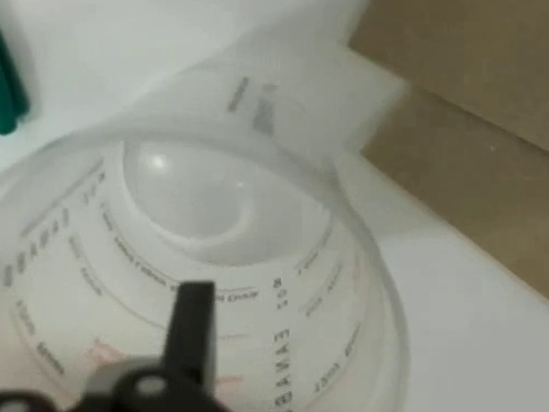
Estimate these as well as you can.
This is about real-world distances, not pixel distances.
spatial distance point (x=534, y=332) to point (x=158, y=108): 14.3 centimeters
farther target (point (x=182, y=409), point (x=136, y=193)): Point (x=136, y=193)
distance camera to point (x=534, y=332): 26.8 centimeters
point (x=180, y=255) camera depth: 24.6 centimeters
